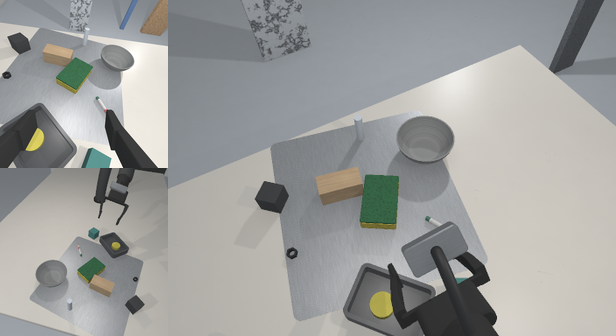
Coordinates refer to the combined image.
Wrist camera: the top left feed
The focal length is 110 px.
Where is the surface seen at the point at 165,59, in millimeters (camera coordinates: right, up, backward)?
(412, 127, -538)

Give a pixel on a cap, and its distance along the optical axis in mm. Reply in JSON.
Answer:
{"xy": [36, 141], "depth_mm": 228}

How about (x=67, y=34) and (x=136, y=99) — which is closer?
(x=136, y=99)

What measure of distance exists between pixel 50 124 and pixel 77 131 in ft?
0.231

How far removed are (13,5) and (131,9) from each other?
6.503 ft

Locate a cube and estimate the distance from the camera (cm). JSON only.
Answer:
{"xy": [96, 159], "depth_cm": 21.1}

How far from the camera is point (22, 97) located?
29.7 cm

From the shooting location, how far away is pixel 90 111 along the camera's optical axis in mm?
310

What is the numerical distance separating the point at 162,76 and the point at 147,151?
32.4 cm

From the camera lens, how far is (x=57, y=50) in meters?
0.359

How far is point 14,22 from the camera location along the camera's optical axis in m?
1.543

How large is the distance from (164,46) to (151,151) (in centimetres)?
58.3

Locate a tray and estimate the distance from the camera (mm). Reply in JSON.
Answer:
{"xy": [51, 145], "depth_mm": 244}

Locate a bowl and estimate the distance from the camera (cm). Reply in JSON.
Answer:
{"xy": [116, 57], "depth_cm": 45.7}

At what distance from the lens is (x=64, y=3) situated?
2.198 meters

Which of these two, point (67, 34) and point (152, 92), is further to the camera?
point (67, 34)

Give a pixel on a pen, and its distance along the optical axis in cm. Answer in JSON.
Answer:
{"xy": [101, 104], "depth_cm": 31.9}

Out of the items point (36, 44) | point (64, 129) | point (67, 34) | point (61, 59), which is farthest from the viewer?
point (67, 34)

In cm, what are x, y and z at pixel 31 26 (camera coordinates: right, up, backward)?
(-77.5, 84.5, -156.0)

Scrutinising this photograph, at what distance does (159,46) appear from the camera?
1.968 ft

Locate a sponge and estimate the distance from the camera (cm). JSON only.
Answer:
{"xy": [74, 75], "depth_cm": 33.3}

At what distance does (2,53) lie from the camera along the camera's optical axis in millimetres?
369

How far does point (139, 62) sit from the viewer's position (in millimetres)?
484
